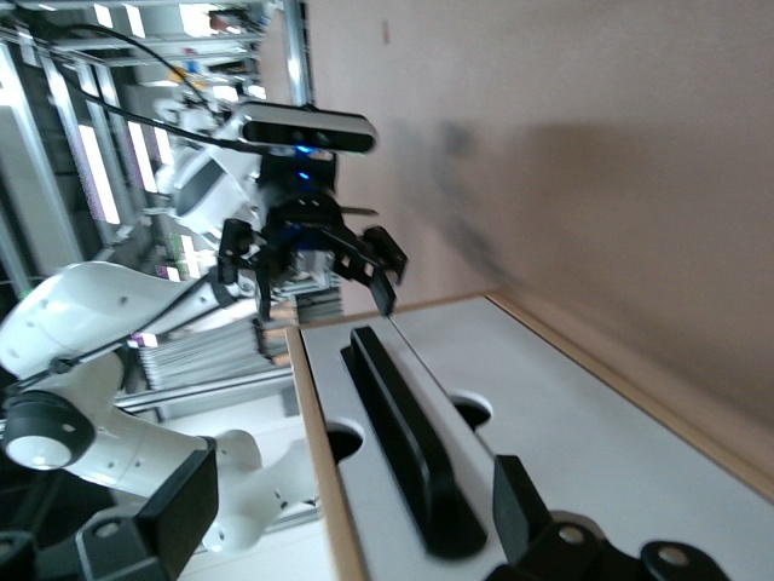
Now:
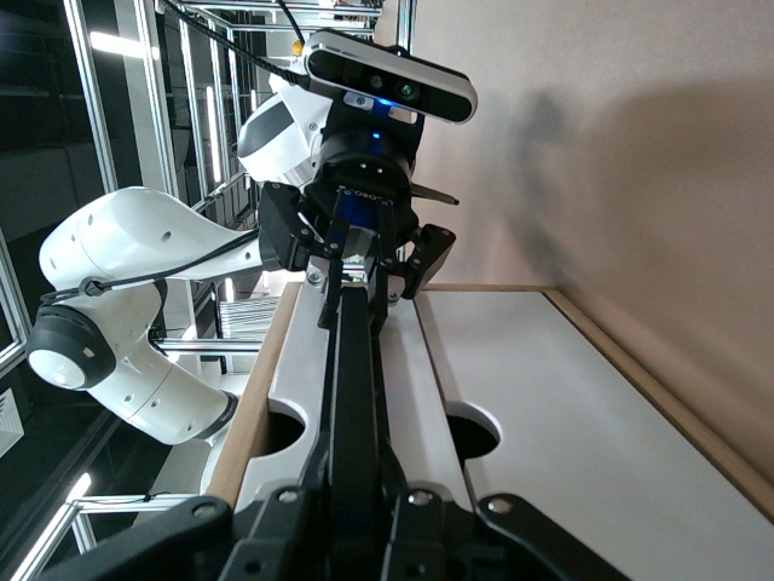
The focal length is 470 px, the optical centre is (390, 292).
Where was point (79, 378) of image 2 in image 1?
[63, 455]
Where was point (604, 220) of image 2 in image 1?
[523, 227]
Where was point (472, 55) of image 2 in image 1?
[375, 84]
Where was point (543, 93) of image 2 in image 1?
[452, 123]
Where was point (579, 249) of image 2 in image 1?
[508, 251]
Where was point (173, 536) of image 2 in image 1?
on the gripper
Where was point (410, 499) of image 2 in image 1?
on the gripper
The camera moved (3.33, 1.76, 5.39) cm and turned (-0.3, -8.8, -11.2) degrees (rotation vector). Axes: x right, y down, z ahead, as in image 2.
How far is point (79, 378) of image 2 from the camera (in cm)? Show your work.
In image 1: (63, 455)
Lens distortion: small
Corrected for the turn = (63, 455) rotated by (0.3, 8.8, 11.2) degrees = (139, 384)
Disparity in x = 139 - 79 = 60 px
Pixels from centre = 139 - 390 = -251 px
Depth = (focal length * move right - pixels from centre * move ahead) / disparity = (470 * 3.33 - (-251) * 5.39) / 60 = (1565.1 - (-1352.89)) / 60 = 2917.99 / 60 = 48.6 cm
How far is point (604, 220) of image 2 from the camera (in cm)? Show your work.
In image 1: (523, 227)
Lens distortion: small
Corrected for the turn = (523, 227) rotated by (0.3, 8.8, 11.2) degrees = (616, 257)
Disparity in y = 257 - 220 = 37 px
Pixels from centre = 257 - 292 = -35 px
Depth = (focal length * move down - pixels from centre * move ahead) / disparity = (470 * 1.76 - (-35) * 5.39) / 37 = (827.2 - (-188.65)) / 37 = 1015.85 / 37 = 27.5 cm
